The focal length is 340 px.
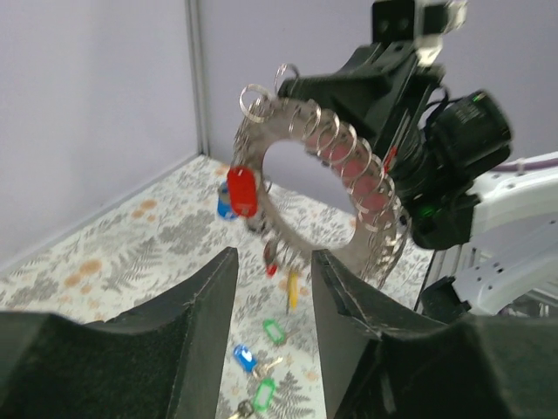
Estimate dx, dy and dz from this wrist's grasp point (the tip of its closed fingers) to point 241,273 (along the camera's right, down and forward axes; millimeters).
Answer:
(-78, 103, 542)

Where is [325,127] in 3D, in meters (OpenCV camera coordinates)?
(0.025, -0.048, 0.189)

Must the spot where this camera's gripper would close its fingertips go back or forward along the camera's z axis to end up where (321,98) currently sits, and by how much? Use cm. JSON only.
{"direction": "forward", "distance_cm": 6.3}

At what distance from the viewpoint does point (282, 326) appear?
23.81 inches

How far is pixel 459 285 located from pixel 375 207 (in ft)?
1.295

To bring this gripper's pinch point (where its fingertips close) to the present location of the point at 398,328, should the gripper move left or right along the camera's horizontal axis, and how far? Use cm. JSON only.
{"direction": "right", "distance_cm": 2.7}

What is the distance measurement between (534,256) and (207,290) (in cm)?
48.6

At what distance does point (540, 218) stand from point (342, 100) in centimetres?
69.6

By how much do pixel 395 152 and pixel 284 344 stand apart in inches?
17.22

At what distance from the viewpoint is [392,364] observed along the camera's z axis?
0.163 ft

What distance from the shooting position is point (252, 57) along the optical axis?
830mm

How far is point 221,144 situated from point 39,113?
1.607 ft

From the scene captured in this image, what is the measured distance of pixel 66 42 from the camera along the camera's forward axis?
2.045 ft

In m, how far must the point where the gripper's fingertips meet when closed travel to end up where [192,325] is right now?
0.076

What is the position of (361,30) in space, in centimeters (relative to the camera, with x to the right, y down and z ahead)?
(16.2, -36.9, 67.8)

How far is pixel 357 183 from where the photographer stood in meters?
0.184

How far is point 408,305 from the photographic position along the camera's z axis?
65.8 centimetres

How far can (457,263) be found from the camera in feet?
2.477

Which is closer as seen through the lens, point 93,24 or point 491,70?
point 491,70

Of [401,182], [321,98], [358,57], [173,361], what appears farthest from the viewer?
[401,182]

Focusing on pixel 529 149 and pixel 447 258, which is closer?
pixel 529 149

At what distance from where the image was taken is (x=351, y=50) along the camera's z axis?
707mm

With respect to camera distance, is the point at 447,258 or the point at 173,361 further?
the point at 447,258

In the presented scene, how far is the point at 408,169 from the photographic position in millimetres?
298

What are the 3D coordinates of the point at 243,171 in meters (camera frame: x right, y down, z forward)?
(-0.024, -0.028, 0.220)

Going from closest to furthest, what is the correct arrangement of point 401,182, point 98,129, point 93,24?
1. point 401,182
2. point 93,24
3. point 98,129

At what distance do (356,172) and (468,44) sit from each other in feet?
1.913
